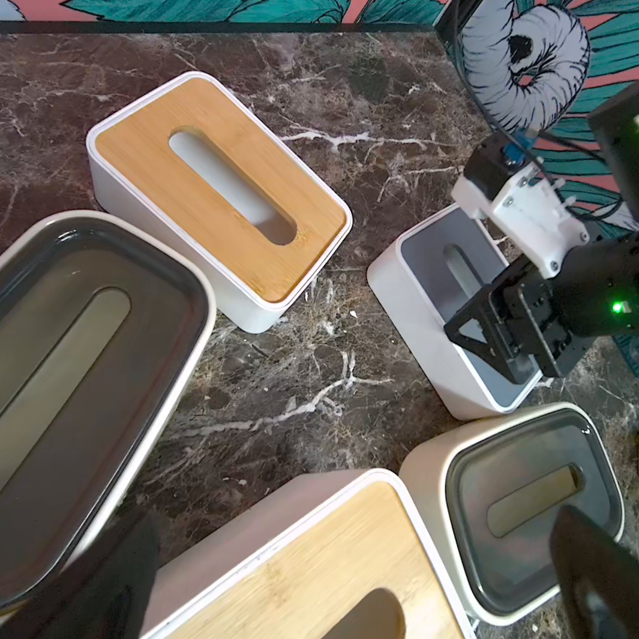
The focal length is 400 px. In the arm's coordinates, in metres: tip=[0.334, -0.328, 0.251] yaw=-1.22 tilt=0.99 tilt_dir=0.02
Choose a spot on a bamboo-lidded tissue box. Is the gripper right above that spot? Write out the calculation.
Bamboo-lidded tissue box: pixel (194, 171)
Where the gripper would land: (202, 513)
Gap right in the image ≈ -0.048 m
Gap up in the image ≈ 0.219 m
Image right, in the arm's axes = (cos(yaw), sin(yaw)) = (cos(-1.22), sin(-1.22)) = (0.344, -0.939)
Image up, in the arm's axes = (-sin(yaw), cos(yaw)) = (0.939, 0.344)
Move = gap right * image right + gap up * image up = -0.048 * (0.344, -0.939) + 0.219 * (0.939, 0.344) = (0.189, 0.120) m
Target = tip + move = (0.334, -0.328) + (0.189, 0.120) = (0.523, -0.208) m
Length of the move = sqrt(0.189^2 + 0.120^2) = 0.224 m
Lined up (within 0.02 m)? 0.224 >= 0.02, so no
